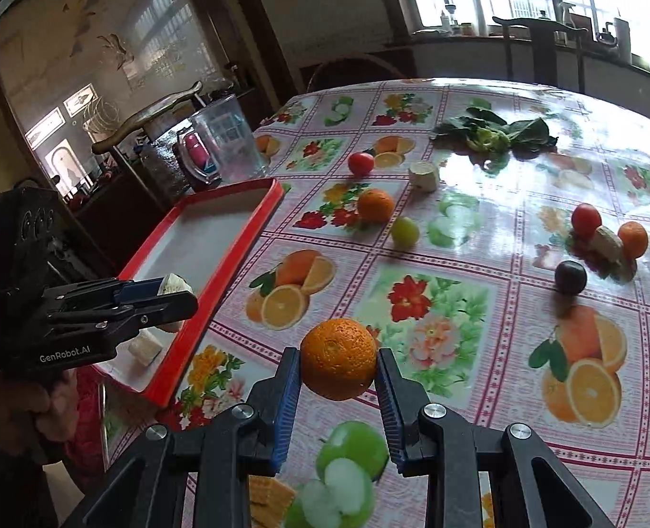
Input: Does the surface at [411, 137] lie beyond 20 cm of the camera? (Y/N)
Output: Y.
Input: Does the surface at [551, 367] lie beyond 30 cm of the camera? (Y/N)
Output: N.
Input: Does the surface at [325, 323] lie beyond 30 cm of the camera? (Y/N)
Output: N.
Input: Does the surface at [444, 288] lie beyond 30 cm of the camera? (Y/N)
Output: N.
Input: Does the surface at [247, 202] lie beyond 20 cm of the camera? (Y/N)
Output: Y.
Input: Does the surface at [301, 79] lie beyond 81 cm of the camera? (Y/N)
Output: Y.
